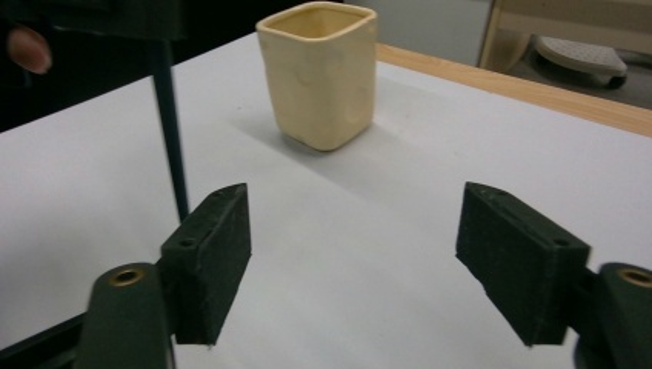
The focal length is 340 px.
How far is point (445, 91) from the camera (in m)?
0.39
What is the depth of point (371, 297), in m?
0.21
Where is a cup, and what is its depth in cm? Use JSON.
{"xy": [319, 73], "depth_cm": 25.6}
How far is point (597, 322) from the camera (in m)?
0.06
